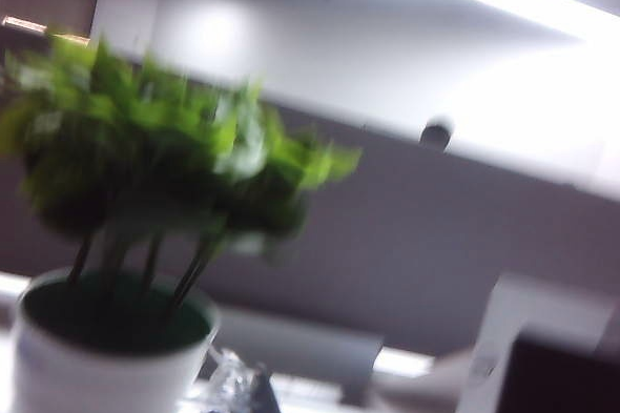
if the hand moves 38 cm straight ahead, does it still fall short of the potted plant at (117, 287)
(Y/N)
N
Check: the potted plant at (117, 287) lies to the left of the end effector? (Y/N)
Y
